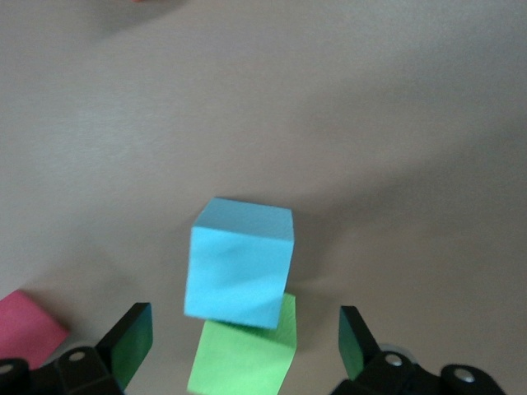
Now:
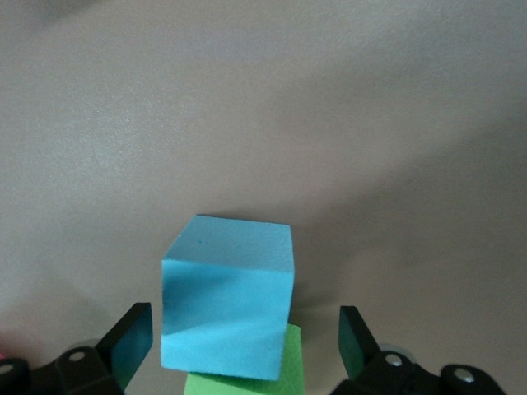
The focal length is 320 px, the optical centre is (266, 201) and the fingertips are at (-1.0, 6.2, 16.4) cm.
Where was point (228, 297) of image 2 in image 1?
[240, 258]
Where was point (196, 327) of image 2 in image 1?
[215, 282]
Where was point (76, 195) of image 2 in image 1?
[115, 176]
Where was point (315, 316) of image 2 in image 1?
[309, 288]
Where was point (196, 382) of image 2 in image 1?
[211, 329]
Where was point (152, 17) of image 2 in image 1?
[188, 34]
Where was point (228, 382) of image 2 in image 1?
[237, 329]
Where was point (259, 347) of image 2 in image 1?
[263, 300]
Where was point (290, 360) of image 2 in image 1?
[286, 319]
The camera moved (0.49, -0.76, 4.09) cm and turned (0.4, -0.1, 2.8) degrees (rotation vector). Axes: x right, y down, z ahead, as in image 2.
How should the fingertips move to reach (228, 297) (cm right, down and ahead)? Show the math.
Match in image 1: (240, 258)
Lens distortion: small
Without the rotation = (240, 258) rotated by (-0.4, 0.1, -2.8) degrees = (243, 261)
Disparity in y = 261 - 297 = -36 px
Pixels from centre = 261 - 201 = 60 px
Depth = (focal length * move down - pixels from centre * move ahead) / disparity = (320 * (-0.76) - 60 * 4.09) / (-36) = (-243.2 - 245.4) / (-36) = -488.6 / (-36) = 13.6 cm
Right of the camera = (x - centre x) * depth / focal length = (228 - 266) * 13.6 / 320 = -1.6 cm
Down from the camera = (y - centre y) * depth / focal length = (297 - 201) * 13.6 / 320 = 4.1 cm
Offset = (right, down, depth) - fingertips = (-1.6, 4.1, 13.6) - (-1.0, 6.2, 16.4) = (-0.6, -2.1, -2.8) cm
Between the fingers? no
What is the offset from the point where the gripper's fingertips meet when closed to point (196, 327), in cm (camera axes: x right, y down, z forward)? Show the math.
Match in image 1: (215, 282)
Lens distortion: small
Without the rotation = (215, 282) rotated by (-0.4, 0.1, -2.8) degrees = (220, 287)
Disparity in y = 287 - 327 = -40 px
Pixels from centre = 287 - 201 = 86 px
Depth = (focal length * move down - pixels from centre * move ahead) / disparity = (320 * (-0.76) - 86 * 4.09) / (-40) = (-243.2 - 351.74) / (-40) = -594.94 / (-40) = 14.9 cm
Right of the camera = (x - centre x) * depth / focal length = (196 - 266) * 14.9 / 320 = -3.3 cm
Down from the camera = (y - centre y) * depth / focal length = (327 - 201) * 14.9 / 320 = 5.9 cm
Offset = (right, down, depth) - fingertips = (-3.3, 5.9, 14.9) - (-1.0, 6.2, 16.4) = (-2.3, -0.3, -1.5) cm
Between the fingers? maybe
